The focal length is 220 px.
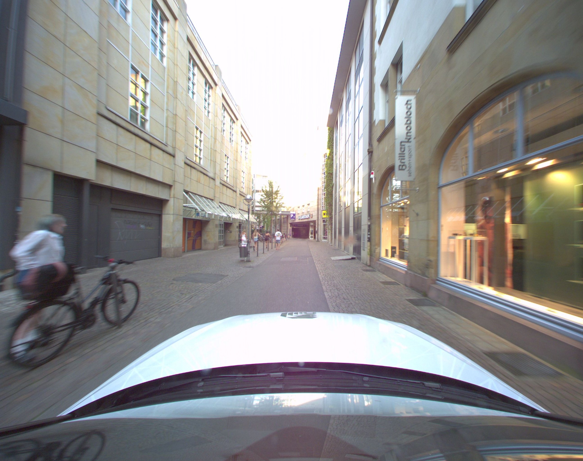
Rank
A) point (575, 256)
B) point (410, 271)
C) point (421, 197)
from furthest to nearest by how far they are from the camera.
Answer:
point (410, 271), point (421, 197), point (575, 256)

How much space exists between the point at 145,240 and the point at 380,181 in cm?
1120

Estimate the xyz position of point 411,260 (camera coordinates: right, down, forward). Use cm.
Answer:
(310, 82, 582)

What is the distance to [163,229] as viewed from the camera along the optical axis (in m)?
11.8

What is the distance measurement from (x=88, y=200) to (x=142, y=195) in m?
3.09

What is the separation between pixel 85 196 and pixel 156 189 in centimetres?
361

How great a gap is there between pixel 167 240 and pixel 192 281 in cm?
628

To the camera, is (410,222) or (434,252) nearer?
(434,252)

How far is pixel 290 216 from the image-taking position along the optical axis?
46188mm

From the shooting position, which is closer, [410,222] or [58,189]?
[410,222]

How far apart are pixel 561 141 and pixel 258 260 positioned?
1129 cm

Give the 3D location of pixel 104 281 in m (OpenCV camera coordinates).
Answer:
(-2.89, 0.78, 3.31)

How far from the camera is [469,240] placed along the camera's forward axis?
4241mm

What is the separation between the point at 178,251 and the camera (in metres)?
12.2

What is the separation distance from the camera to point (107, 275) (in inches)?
131

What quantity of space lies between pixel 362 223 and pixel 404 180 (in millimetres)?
5022

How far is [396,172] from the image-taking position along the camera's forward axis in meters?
5.57

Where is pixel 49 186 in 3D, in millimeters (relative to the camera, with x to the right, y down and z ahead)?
(-6819, -1170, 6039)

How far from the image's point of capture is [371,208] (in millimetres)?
9490

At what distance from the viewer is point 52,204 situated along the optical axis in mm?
6117

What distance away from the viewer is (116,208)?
9.00m

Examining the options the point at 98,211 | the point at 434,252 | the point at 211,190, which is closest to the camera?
the point at 434,252

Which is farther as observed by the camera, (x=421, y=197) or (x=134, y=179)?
(x=134, y=179)
